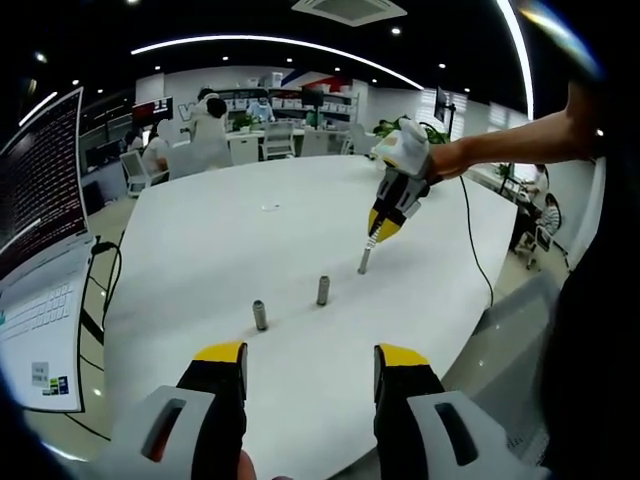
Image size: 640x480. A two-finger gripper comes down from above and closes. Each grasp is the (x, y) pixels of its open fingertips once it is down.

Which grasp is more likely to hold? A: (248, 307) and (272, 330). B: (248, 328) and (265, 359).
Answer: A

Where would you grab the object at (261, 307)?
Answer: [[244, 330], [275, 305]]

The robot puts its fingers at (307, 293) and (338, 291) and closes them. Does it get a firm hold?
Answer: Yes

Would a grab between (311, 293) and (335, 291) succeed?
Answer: Yes

